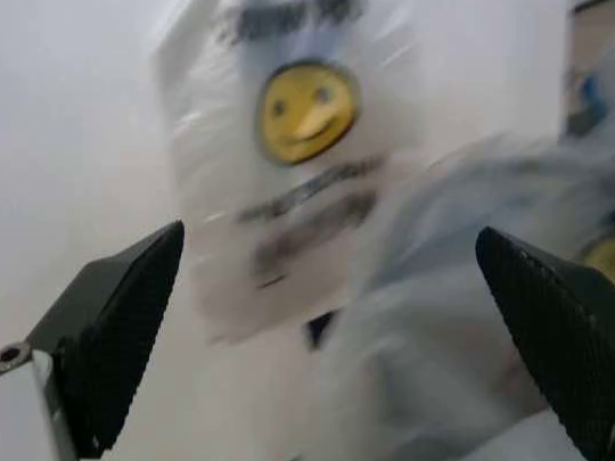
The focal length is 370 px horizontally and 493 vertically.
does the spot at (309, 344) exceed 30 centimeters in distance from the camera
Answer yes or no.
Yes

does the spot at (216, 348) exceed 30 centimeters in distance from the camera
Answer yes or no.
Yes

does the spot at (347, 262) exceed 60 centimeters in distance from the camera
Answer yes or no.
No

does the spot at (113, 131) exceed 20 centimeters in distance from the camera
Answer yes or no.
Yes

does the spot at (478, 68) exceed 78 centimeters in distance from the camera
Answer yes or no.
No

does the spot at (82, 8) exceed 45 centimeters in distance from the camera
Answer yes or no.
No

